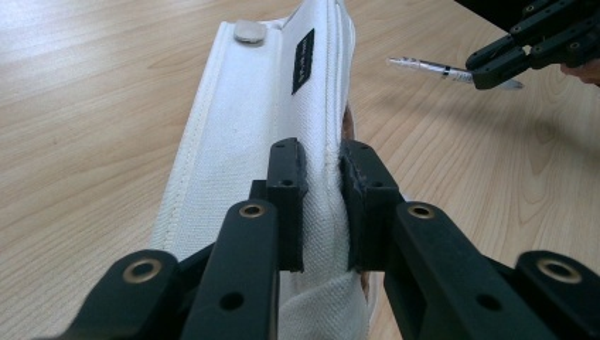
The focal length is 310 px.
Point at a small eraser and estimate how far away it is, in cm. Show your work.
Position in the image: (251, 30)
Edges: (235, 30), (265, 34)
Apparent size = sqrt((265 - 235)**2 + (34 - 30)**2) = 30 px
True size ~ 2.5 cm
Depth = focal length * true size / apparent size = 310 * 2.5 / 30 = 25.8 cm
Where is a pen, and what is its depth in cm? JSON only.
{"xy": [453, 74], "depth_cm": 27.2}
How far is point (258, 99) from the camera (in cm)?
22.1
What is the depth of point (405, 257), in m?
0.07
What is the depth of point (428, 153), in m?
0.26
